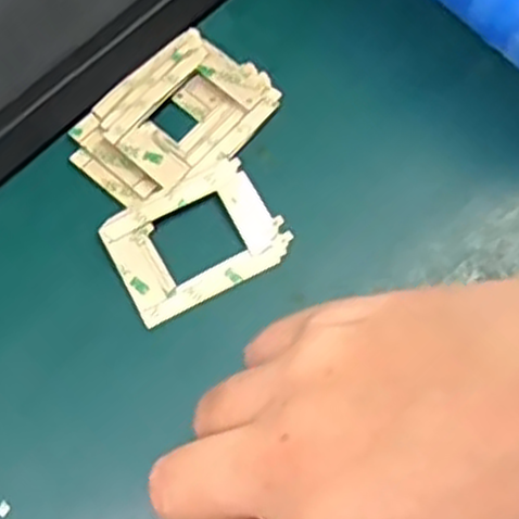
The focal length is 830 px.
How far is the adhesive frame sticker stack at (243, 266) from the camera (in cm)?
29.2
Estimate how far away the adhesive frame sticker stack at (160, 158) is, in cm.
30.9
